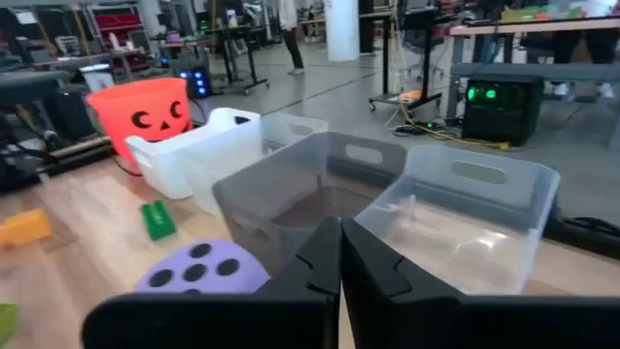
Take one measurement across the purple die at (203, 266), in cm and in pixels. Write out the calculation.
True span ≈ 7.9 cm
Edges: (155, 266), (262, 266)
Span in pixels = 262 − 155 = 107 px
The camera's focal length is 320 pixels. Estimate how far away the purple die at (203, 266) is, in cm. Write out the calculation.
Distance from the camera = focal length × true span ÷ span in pixels = 320 × 7.9 ÷ 107 = 23.6 cm
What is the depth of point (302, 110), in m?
3.821
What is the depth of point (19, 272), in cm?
36.0
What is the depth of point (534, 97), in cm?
226.7
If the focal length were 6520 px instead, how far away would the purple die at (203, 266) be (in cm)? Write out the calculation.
Distance from the camera = focal length × true span ÷ span in pixels = 6520 × 7.9 ÷ 107 = 481.4 cm
